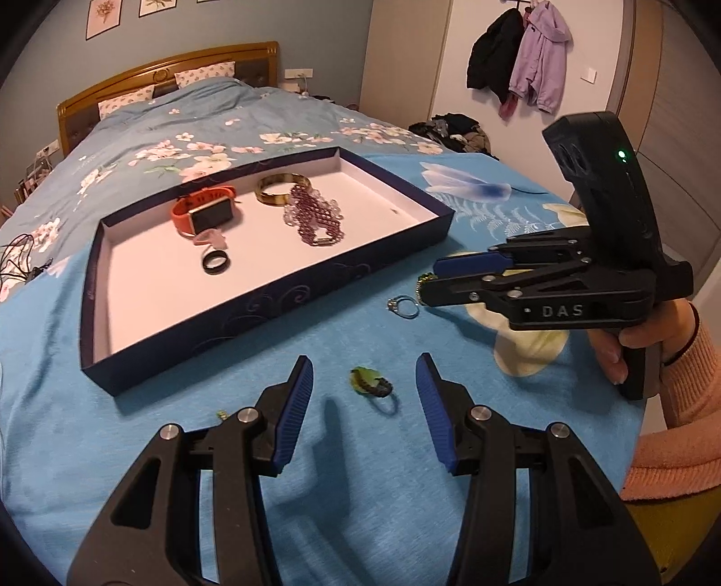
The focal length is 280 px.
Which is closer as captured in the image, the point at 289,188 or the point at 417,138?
the point at 289,188

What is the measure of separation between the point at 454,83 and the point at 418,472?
2.088 metres

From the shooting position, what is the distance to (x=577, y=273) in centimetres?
11.1

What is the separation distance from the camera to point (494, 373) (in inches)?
6.18

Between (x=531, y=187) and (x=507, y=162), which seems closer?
(x=531, y=187)

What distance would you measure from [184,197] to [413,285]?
0.237 m

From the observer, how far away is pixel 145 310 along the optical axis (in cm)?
15.3

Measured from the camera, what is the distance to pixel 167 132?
0.658 metres

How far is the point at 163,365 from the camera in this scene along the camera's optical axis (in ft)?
0.409

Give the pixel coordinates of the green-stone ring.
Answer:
[369,383]

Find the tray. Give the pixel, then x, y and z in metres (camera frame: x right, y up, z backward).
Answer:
(271, 299), at (-0.053, -0.005, -0.153)

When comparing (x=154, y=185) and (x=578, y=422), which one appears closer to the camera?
(x=578, y=422)

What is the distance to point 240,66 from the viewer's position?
1.351 meters

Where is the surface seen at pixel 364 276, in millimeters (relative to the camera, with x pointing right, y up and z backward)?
(0, 10, -202)

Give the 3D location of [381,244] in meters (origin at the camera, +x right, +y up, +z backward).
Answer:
(0.012, 0.031, -0.190)

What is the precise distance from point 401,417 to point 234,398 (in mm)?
89

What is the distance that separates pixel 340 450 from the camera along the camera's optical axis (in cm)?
11.8

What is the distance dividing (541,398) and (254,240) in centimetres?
24.6

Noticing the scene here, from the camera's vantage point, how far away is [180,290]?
170 millimetres
